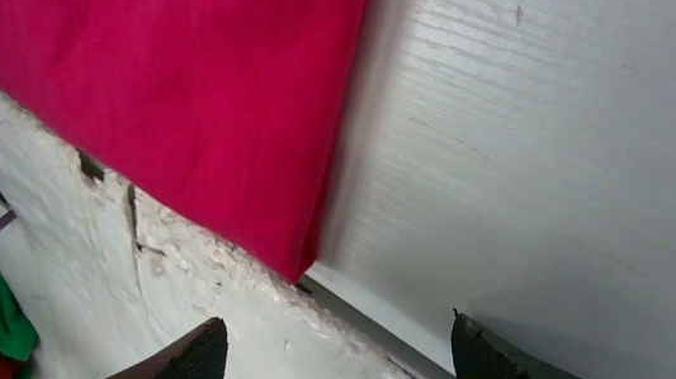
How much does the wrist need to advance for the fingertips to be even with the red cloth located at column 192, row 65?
5.4 centimeters

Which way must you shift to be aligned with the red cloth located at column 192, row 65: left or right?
Left

